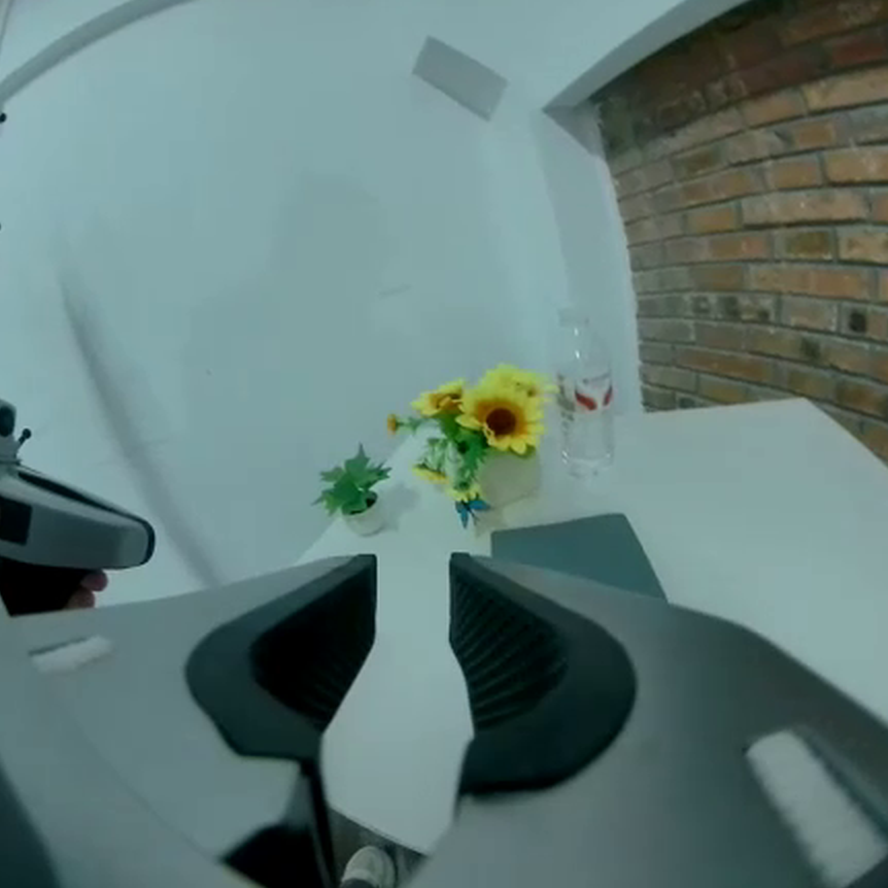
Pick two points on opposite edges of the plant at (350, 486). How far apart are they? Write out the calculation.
Real size ≈ 9.5 cm
Edges: (326, 511), (377, 460)
Size in pixels = √((377 − 326)² + (511 − 460)²) = 72 px
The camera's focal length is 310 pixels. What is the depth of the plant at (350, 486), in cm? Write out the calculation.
Depth = focal length × real size ÷ size in pixels = 310 × 9.5 ÷ 72 = 40.9 cm
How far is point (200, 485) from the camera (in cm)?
69.5
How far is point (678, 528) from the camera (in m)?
0.255
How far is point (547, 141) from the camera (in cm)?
56.3
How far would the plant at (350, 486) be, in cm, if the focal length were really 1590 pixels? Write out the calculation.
Depth = focal length × real size ÷ size in pixels = 1590 × 9.5 ÷ 72 = 209.8 cm
